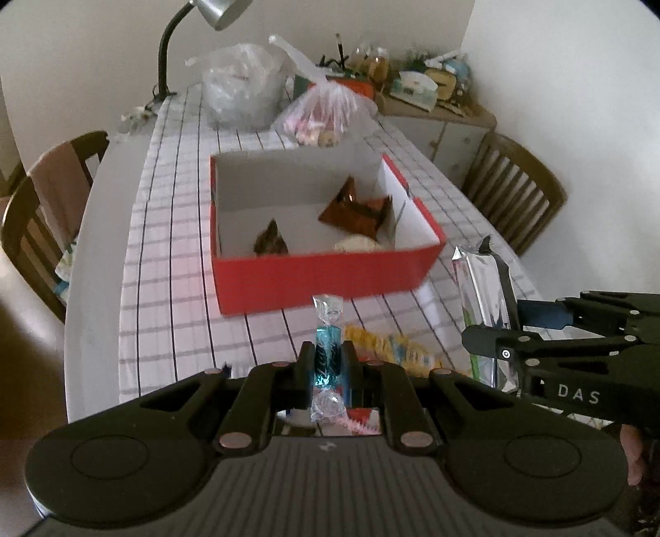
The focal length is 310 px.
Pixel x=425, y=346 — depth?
about 0.386 metres

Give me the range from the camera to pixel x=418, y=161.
about 0.713 metres

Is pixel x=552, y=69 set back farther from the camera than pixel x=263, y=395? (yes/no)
yes

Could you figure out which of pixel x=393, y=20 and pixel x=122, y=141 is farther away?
pixel x=393, y=20

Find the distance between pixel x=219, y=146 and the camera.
about 0.612 metres

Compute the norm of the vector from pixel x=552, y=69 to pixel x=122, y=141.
about 1.415 metres

